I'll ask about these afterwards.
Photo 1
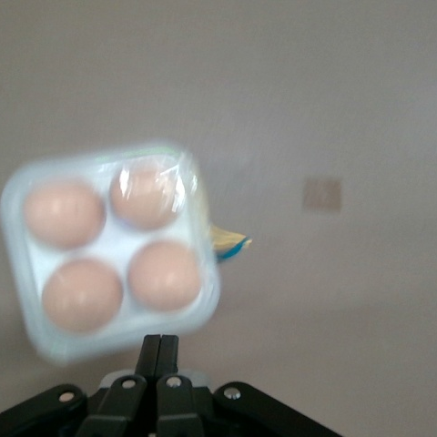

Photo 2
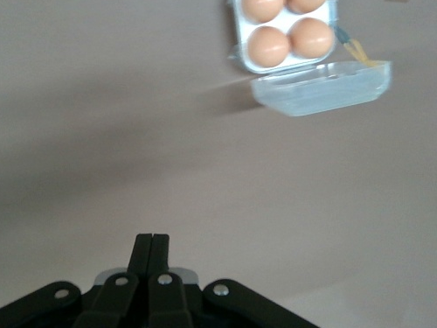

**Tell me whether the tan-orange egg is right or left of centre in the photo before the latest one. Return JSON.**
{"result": "left"}

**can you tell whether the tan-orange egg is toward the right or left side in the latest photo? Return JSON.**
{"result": "right"}

